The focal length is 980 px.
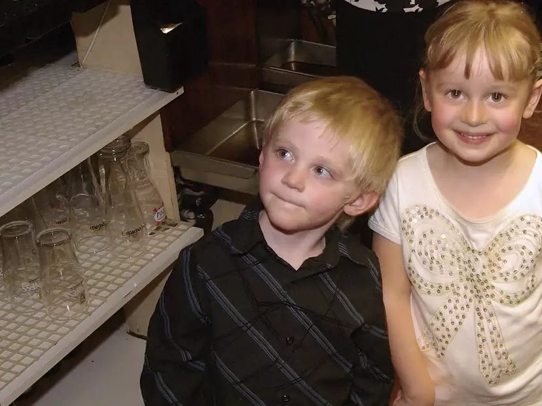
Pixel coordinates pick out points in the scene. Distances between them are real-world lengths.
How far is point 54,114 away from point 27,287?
1.17 feet

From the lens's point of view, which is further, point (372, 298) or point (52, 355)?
point (52, 355)

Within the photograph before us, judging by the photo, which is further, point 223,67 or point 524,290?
point 223,67

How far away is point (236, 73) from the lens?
2422 mm

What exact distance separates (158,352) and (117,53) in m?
0.91

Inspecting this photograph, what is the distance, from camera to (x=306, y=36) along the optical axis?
2.83 m

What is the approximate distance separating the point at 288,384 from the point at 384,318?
0.17m

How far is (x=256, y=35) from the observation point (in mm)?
2522

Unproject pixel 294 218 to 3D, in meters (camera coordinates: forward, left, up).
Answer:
(1.33, -0.03, -0.02)

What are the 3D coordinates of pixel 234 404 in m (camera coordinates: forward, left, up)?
(1.44, 0.05, -0.30)

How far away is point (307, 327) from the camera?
140cm

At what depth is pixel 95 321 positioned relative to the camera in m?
1.93

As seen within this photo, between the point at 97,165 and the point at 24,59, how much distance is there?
351 millimetres

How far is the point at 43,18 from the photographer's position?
158 cm

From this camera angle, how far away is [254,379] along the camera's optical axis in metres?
1.42

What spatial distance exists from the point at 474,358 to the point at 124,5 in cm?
107

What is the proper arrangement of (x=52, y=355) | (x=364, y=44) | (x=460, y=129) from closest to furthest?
1. (x=460, y=129)
2. (x=52, y=355)
3. (x=364, y=44)

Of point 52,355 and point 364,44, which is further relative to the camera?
point 364,44

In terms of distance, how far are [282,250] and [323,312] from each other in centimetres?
11

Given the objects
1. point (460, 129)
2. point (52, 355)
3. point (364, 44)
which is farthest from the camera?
point (364, 44)

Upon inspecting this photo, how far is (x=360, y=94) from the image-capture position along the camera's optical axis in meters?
1.38

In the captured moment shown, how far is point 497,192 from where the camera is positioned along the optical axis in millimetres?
1365

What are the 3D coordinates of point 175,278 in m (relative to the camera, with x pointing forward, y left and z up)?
(1.42, 0.14, -0.11)
